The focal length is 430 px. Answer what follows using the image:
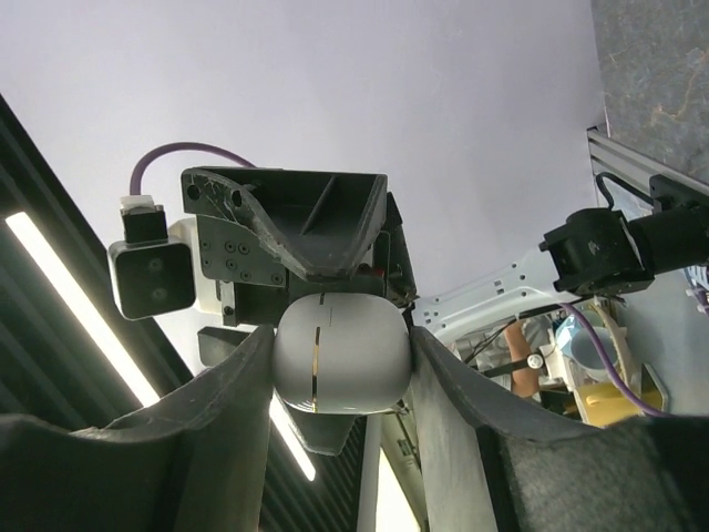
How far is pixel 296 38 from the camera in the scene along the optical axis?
671 millimetres

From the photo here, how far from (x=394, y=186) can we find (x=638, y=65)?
38.5 cm

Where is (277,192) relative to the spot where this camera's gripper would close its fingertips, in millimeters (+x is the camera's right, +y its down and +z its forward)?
(-34, -56, 58)

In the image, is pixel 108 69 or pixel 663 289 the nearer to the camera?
pixel 663 289

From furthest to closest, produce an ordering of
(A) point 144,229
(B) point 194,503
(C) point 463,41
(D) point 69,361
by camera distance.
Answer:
1. (D) point 69,361
2. (C) point 463,41
3. (A) point 144,229
4. (B) point 194,503

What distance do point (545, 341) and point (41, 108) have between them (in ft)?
4.503

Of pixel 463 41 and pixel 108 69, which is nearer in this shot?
pixel 463 41

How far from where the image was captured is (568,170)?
28.55 inches

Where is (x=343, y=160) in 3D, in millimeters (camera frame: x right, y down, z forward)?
(-15, -185, 750)

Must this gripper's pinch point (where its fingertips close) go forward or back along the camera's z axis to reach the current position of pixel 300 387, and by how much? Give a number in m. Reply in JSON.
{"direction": "back", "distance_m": 0.020}

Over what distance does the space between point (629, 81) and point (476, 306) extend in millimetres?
327

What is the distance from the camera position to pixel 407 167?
29.47 inches

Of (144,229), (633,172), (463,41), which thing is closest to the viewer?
(144,229)

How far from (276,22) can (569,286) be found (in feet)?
1.867

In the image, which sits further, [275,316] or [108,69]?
[108,69]

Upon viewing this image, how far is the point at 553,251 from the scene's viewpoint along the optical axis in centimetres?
45.9

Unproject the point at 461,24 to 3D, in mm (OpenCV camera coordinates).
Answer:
(163, -363, 642)

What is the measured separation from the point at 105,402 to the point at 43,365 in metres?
0.286

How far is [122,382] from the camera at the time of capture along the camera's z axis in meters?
1.765

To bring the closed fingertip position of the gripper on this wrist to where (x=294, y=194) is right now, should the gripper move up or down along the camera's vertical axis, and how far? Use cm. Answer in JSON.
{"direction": "up", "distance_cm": 5.5}

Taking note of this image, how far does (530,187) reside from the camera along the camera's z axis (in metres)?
0.746

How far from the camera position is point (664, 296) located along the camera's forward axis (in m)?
0.595

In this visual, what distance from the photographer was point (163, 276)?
25.1cm

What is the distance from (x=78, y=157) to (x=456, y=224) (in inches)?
27.79

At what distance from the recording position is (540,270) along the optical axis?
466 millimetres

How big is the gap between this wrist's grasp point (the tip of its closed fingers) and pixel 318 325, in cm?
1.4

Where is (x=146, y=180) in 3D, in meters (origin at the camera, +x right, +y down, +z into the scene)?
(-0.375, -0.159, 0.784)
